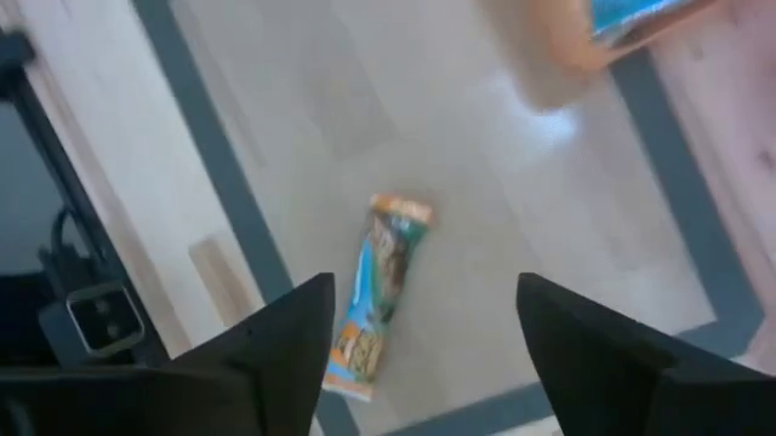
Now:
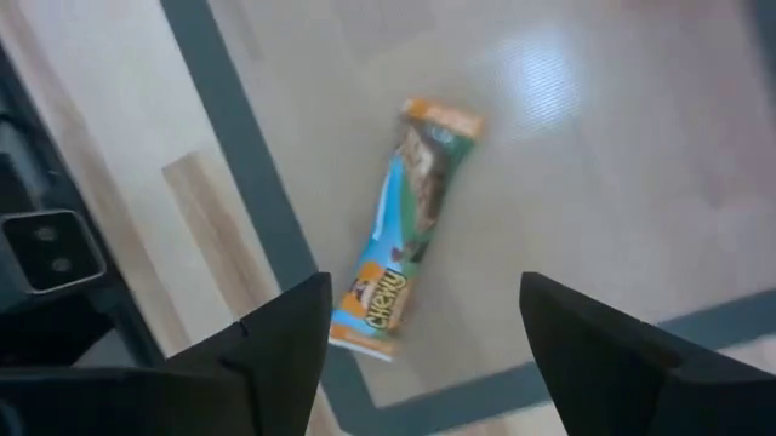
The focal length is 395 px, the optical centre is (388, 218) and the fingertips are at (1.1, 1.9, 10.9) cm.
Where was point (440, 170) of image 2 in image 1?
[401, 250]
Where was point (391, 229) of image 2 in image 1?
[365, 297]
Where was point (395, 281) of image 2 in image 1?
[370, 338]
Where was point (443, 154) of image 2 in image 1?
[402, 238]
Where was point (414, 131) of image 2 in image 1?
[378, 221]
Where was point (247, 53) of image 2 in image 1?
[255, 160]
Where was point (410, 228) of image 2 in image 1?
[379, 296]
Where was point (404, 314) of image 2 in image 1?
[379, 363]
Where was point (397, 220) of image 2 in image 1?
[369, 290]
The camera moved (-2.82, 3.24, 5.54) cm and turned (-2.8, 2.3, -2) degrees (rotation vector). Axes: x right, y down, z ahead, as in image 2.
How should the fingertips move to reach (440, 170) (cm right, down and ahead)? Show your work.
In image 1: (401, 250)
Lens distortion: small
Without the rotation = (401, 250) rotated by (2.8, -2.3, 2) degrees = (384, 231)
Disparity in y = 231 - 170 = 61 px
Pixels from centre = 231 - 218 = 13 px
Depth = (focal length · move down - pixels from centre · move ahead) / disparity = (395 · 3.24 - 13 · 5.54) / 61 = (1279.8 - 72.02) / 61 = 1207.78 / 61 = 19.8 cm
Right of the camera = (x - centre x) · depth / focal length = (440 - 388) · 19.8 / 395 = 2.6 cm
Down from the camera = (y - centre y) · depth / focal length = (170 - 218) · 19.8 / 395 = -2.4 cm
Offset = (right, down, depth) - fingertips = (2.6, -2.4, 19.8) - (1.1, 1.9, 10.9) = (1.5, -4.3, 8.9) cm
Is that point where the fingertips would close? no
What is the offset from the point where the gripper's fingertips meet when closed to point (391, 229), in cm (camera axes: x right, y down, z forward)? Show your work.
In image 1: (365, 297)
Lens distortion: small
Without the rotation = (365, 297) rotated by (2.8, -2.3, 2) degrees = (347, 276)
Disparity in y = 276 - 229 = 47 px
Pixels from centre = 276 - 218 = 58 px
Depth = (focal length · move down - pixels from centre · move ahead) / disparity = (395 · 3.24 - 58 · 5.54) / 47 = (1279.8 - 321.32) / 47 = 958.48 / 47 = 20.4 cm
Right of the camera = (x - centre x) · depth / focal length = (391 - 388) · 20.4 / 395 = 0.2 cm
Down from the camera = (y - centre y) · depth / focal length = (229 - 218) · 20.4 / 395 = 0.6 cm
Offset = (right, down, depth) - fingertips = (0.2, 0.6, 20.4) - (1.1, 1.9, 10.9) = (-0.9, -1.3, 9.5) cm
Is that point where the fingertips would close? no
